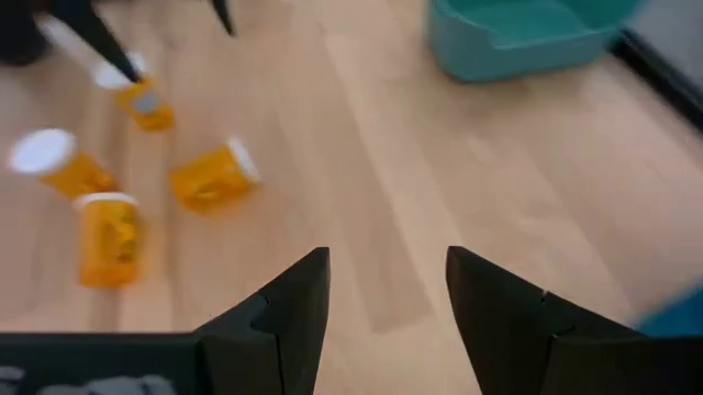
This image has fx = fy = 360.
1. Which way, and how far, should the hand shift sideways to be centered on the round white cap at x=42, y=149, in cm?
26 left
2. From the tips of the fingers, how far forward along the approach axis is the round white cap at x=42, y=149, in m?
0.18
